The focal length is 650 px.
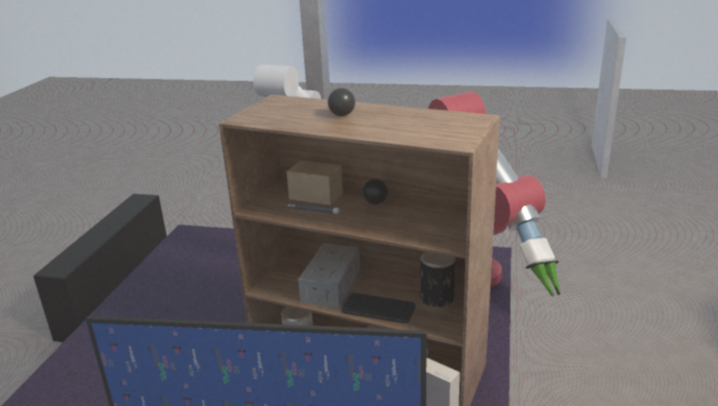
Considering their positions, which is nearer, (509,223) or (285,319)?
(285,319)

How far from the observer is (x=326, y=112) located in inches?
53.24

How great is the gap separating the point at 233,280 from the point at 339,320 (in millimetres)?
416

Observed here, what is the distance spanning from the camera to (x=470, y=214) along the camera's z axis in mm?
1169

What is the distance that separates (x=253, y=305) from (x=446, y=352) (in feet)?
1.582

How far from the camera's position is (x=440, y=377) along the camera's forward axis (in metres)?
1.262

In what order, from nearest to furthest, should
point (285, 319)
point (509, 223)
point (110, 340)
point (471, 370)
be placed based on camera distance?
point (110, 340), point (471, 370), point (285, 319), point (509, 223)

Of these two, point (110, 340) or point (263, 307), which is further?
point (263, 307)

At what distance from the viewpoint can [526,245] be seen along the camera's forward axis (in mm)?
1624

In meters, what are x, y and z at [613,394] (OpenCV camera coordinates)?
(0.917, 0.687, 2.328)

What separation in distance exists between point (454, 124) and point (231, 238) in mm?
1140

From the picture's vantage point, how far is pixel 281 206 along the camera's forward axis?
1426mm

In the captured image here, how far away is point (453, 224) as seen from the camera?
4.329 feet

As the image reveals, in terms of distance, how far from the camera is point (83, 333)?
173.6 cm

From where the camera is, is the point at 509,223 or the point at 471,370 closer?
the point at 471,370

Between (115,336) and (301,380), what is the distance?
0.312m

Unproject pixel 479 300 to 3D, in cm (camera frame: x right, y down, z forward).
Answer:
(25.2, 20.4, 136.0)

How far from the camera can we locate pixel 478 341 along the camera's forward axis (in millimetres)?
1421

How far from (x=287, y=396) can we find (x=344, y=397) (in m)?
0.095

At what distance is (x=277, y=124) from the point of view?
1.294 meters

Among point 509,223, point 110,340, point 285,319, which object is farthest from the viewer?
point 509,223

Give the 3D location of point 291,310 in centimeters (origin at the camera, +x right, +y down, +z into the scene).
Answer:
(-16.6, 26.4, 159.1)

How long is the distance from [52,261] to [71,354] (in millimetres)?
1169
